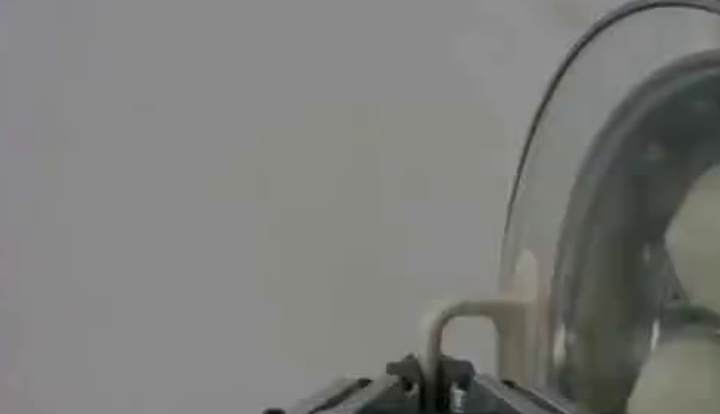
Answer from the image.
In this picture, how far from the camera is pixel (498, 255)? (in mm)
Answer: The camera is 506mm from pixel (498, 255).
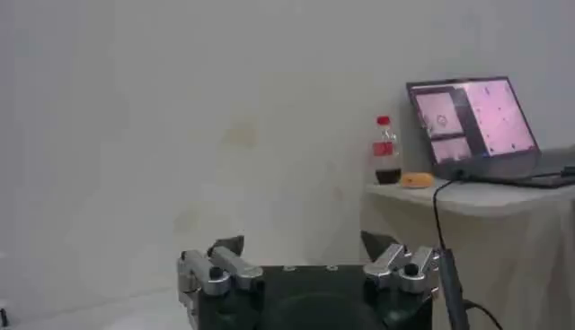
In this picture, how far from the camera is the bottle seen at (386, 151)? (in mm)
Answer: The camera is 716mm from the bottle seen at (386, 151).
